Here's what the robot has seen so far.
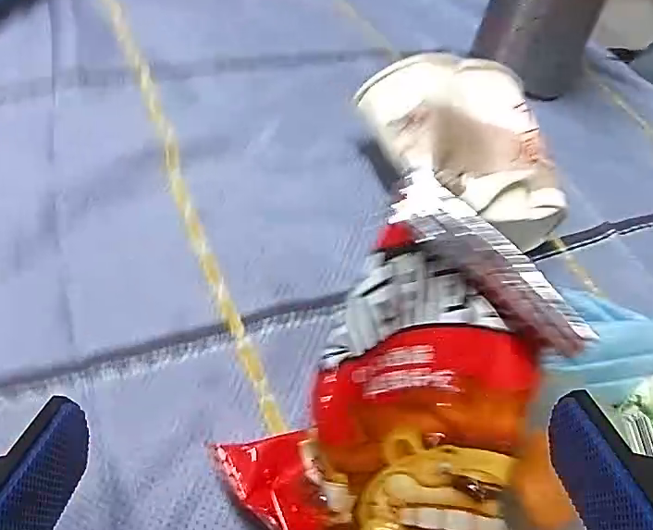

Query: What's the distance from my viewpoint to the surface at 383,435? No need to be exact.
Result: 13cm
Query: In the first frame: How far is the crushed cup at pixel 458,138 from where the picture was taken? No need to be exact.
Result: 24cm
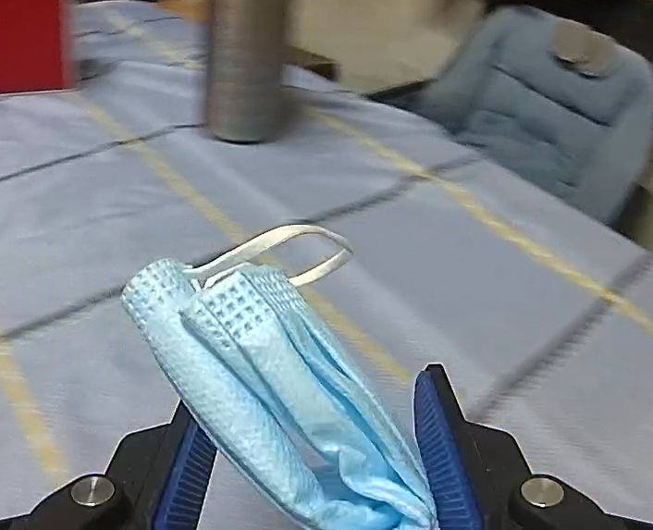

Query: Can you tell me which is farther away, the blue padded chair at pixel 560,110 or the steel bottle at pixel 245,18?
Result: the blue padded chair
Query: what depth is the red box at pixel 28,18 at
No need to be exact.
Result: 44cm
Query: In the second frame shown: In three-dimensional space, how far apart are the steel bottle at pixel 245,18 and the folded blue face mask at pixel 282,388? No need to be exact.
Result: 37cm
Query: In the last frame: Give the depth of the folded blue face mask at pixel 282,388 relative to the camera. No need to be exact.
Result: 9cm
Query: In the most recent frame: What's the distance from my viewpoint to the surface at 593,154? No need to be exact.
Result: 95cm
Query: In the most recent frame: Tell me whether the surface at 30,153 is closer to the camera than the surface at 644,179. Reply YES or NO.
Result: YES
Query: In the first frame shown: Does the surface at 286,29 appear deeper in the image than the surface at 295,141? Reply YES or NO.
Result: YES
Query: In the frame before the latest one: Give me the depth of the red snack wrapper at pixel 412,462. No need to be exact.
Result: 12cm
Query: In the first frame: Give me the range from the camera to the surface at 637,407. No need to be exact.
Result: 18cm
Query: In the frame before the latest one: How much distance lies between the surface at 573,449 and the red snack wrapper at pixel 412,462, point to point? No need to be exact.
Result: 4cm
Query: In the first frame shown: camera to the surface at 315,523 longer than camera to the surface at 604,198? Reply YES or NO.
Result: NO
